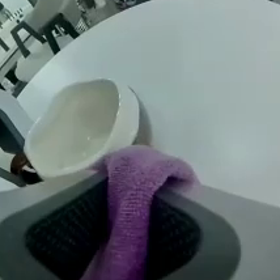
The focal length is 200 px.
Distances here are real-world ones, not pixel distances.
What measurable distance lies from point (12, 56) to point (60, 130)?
140.0 centimetres

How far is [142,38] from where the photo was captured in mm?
273

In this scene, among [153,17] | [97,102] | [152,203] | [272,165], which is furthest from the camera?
[153,17]

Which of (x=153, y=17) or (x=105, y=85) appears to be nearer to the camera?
(x=105, y=85)

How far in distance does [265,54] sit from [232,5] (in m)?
0.105

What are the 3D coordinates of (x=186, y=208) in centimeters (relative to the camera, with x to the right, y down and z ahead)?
(1.8, 2.7, 7.9)

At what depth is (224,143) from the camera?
166mm

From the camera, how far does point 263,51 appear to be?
6.84 inches

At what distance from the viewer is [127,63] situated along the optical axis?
262mm

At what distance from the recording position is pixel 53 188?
0.086m

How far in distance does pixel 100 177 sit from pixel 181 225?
0.043m

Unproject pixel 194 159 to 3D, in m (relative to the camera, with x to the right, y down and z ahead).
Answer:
(0.046, 0.017, 0.172)

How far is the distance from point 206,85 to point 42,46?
1.129 m

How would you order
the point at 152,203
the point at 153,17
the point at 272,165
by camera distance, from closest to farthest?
the point at 152,203
the point at 272,165
the point at 153,17

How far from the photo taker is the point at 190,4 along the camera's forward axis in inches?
10.17

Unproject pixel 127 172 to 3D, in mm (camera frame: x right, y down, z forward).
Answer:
(-6, 15, 95)

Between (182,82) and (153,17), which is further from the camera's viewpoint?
(153,17)

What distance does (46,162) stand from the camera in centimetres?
15.6

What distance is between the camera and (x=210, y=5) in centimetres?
23.8

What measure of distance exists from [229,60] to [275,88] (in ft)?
0.188

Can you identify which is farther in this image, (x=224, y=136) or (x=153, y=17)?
(x=153, y=17)

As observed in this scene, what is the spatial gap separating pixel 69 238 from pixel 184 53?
221mm

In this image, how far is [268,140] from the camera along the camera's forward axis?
0.148 m
